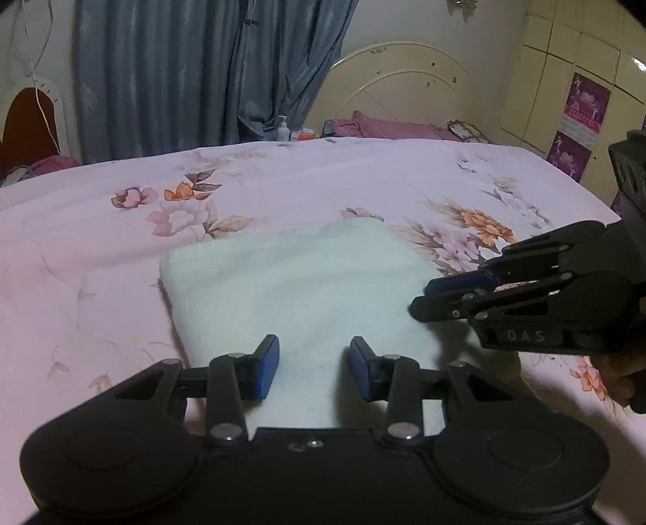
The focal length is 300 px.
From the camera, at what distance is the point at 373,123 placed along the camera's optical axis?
5.322ft

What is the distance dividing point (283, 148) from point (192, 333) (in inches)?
14.26

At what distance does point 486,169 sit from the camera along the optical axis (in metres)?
0.59

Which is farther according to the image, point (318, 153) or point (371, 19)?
point (371, 19)

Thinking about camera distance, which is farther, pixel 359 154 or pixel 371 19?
pixel 371 19

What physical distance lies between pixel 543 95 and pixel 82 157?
344.5cm

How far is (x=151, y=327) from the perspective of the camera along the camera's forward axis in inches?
7.04

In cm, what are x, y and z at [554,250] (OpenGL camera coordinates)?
(15.6, 1.5, -15.2)

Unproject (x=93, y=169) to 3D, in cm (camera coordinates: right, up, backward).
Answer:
(-32.6, 15.2, -33.0)

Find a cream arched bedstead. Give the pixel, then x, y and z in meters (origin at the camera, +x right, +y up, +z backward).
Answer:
(404, 89), at (0.575, 1.204, -1.640)

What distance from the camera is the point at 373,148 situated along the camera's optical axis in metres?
0.51

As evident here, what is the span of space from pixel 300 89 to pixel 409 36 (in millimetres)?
865

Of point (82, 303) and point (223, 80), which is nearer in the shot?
point (82, 303)

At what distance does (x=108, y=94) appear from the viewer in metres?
0.92

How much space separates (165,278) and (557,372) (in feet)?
1.11

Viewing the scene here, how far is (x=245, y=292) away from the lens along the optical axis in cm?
17.6

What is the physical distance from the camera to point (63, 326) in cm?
15.7

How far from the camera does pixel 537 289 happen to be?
0.13 m
